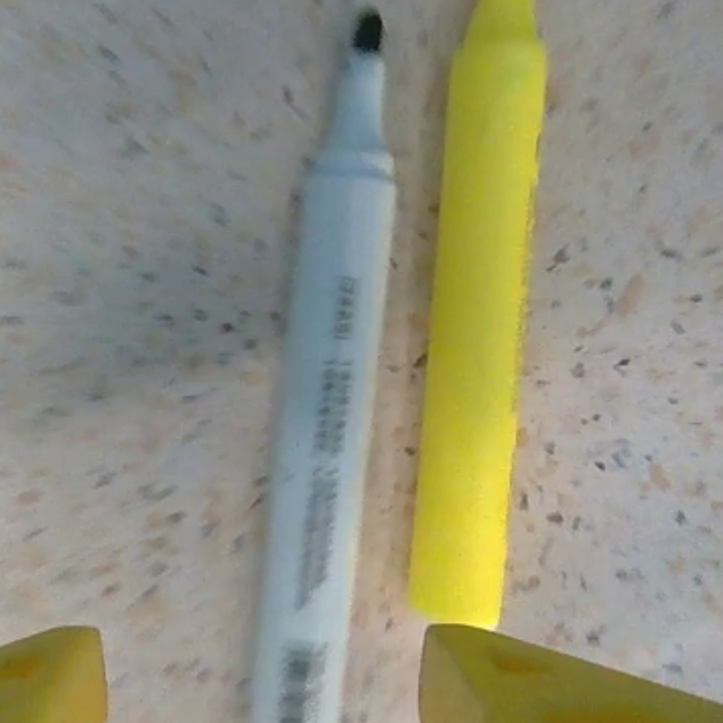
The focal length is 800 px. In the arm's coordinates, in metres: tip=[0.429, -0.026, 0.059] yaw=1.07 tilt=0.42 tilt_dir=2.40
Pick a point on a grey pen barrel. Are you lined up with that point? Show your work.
Grey pen barrel: pixel (319, 506)
Going straight down, the gripper lands at: (233, 559)
Offset right in the picture: about 0.013 m
Offset up in the picture: about 0.013 m
Picture right, in the arm's axes = (cos(yaw), sin(yaw)) = (cos(1.07), sin(1.07)) = (0.480, 0.877)
Picture up, in the arm's axes = (-sin(yaw), cos(yaw)) = (-0.877, 0.480)
Move = offset right * picture right + offset up * picture up = 0.013 * (0.480, 0.877) + 0.013 * (-0.877, 0.480) = (-0.005, 0.018) m
New position = tip + move = (0.429, -0.026) + (-0.005, 0.018) = (0.424, -0.008) m
Distance to move = sqrt((-0.005)^2 + 0.018^2) = 0.019 m
Lined up (within 0.02 m)? 0.019 < 0.02, so yes
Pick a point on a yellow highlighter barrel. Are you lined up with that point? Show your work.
Yellow highlighter barrel: pixel (482, 323)
Going straight down, the gripper lands at: (233, 559)
Offset right in the picture: about 0.036 m
Offset up in the picture: about 0.040 m
Picture right, in the arm's axes = (cos(yaw), sin(yaw)) = (cos(1.07), sin(1.07)) = (0.480, 0.877)
Picture up, in the arm's axes = (-sin(yaw), cos(yaw)) = (-0.877, 0.480)
Move = offset right * picture right + offset up * picture up = 0.036 * (0.480, 0.877) + 0.040 * (-0.877, 0.480) = (-0.018, 0.051) m
New position = tip + move = (0.429, -0.026) + (-0.018, 0.051) = (0.411, 0.025) m
Distance to move = sqrt((-0.018)^2 + 0.051^2) = 0.054 m
Lined up (within 0.02 m)? 0.054 >= 0.02, so no
